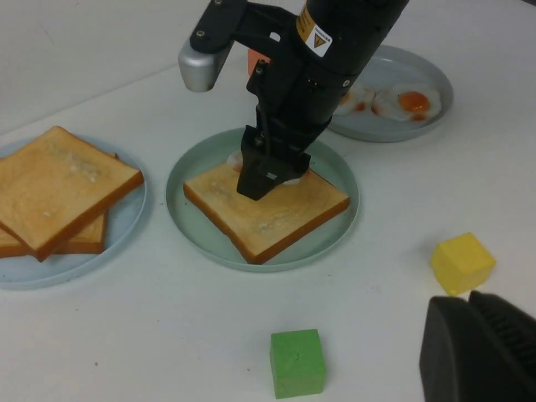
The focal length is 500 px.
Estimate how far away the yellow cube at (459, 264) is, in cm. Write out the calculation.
Physical size ≈ 4.6 cm
Endpoints: (435, 274), (489, 252)
Size in the image = √((489 − 435)² + (274 − 252)²) = 58 px
Depth = focal length × physical size ÷ size in the image = 500 × 4.6 ÷ 58 = 39.7 cm
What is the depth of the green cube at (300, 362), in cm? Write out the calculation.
Physical size ≈ 3.6 cm
Endpoints: (271, 366), (324, 359)
Size in the image = √((324 − 271)² + (366 − 359)²) = 53 px
Depth = focal length × physical size ÷ size in the image = 500 × 3.6 ÷ 53 = 34.0 cm
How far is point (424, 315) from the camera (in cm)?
41.2
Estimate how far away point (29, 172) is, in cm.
45.3
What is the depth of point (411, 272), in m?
0.442
